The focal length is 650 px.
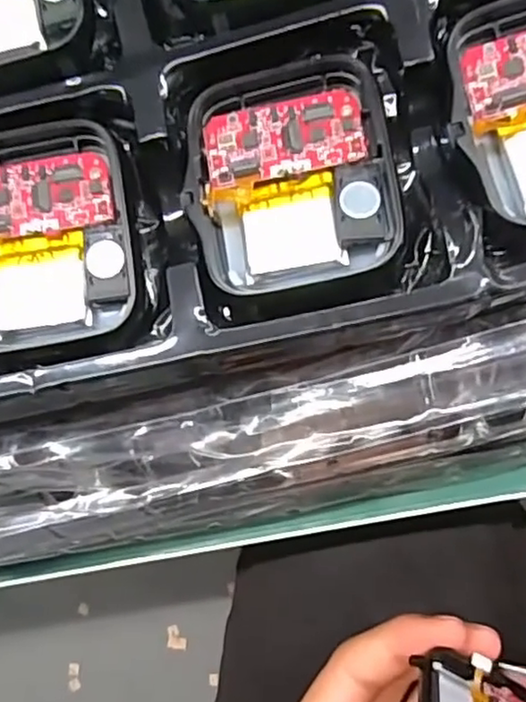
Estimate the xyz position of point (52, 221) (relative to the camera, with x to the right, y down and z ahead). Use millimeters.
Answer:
(-41, -25, 128)

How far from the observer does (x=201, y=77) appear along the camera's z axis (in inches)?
5.01

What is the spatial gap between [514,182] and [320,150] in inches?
1.42

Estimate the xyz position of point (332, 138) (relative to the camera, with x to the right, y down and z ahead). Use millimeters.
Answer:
(13, -40, 124)

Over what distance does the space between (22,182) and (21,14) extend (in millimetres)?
36

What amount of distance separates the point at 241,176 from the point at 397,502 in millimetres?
128

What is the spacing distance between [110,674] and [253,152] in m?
0.95

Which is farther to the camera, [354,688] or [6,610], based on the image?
[6,610]

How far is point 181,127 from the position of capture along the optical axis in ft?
0.41

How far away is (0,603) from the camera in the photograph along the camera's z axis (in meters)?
0.92

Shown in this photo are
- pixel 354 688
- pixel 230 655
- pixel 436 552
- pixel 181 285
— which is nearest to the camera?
pixel 181 285

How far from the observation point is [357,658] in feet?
0.72

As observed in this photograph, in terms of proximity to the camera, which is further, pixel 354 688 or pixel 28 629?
pixel 28 629

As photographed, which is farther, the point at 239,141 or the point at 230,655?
the point at 230,655

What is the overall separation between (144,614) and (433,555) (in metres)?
0.74

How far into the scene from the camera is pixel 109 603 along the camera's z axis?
0.92m

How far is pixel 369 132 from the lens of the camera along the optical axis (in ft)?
0.40

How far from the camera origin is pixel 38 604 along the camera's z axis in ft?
3.02

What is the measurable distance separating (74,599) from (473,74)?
3.124 ft

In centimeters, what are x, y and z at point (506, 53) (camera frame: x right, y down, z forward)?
(4.4, -5.4, 12.1)

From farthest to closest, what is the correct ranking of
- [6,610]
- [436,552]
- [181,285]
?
[6,610], [436,552], [181,285]

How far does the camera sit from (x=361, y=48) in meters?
0.13

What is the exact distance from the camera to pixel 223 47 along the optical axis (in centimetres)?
12.8
